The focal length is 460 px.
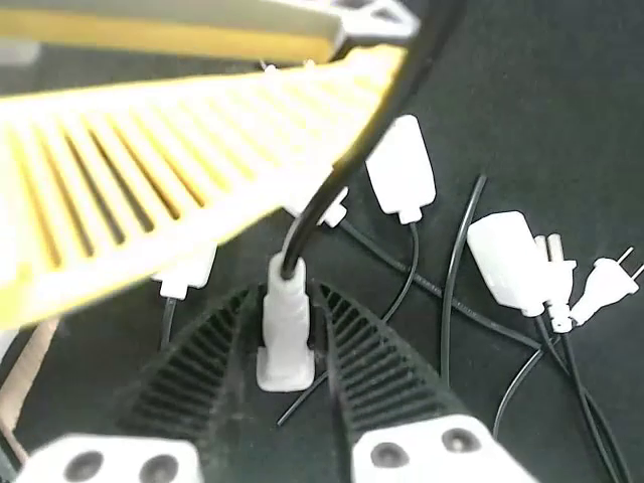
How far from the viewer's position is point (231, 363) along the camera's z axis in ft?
0.321

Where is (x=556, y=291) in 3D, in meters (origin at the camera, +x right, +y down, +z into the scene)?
(0.129, 0.030, 0.247)

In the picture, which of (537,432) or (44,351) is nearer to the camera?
(44,351)

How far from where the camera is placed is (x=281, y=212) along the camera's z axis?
9.85 inches

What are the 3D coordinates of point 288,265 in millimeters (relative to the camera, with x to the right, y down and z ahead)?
(-7, 8, 116)

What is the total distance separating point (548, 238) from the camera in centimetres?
25.7

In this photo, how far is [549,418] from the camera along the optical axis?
9.86 inches

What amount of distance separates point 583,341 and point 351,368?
219mm

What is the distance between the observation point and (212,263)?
0.792 feet

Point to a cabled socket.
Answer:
[285, 347]

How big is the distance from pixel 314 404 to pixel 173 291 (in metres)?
0.092

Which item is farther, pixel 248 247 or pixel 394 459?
pixel 248 247

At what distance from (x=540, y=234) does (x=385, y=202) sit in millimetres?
98

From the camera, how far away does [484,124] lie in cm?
27.4

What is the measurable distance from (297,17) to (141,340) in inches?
7.95

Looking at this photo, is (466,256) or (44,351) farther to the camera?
(466,256)

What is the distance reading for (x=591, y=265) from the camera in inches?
10.54

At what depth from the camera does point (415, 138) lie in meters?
0.246
